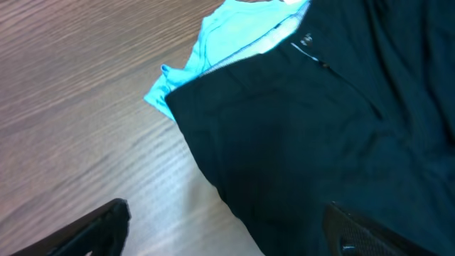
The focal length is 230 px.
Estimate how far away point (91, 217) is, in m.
0.073
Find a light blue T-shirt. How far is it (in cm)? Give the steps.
Location: (227, 35)
Endpoints: (203, 18), (235, 61)
Size in pixels = √((235 − 203)² + (61 − 18)²) = 54 px
Physical size ≈ 7.7 cm
Distance = focal length × physical size / size in pixels = 230 × 7.7 / 54 = 32.8 cm
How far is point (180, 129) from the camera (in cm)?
28.7
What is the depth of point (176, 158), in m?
0.298
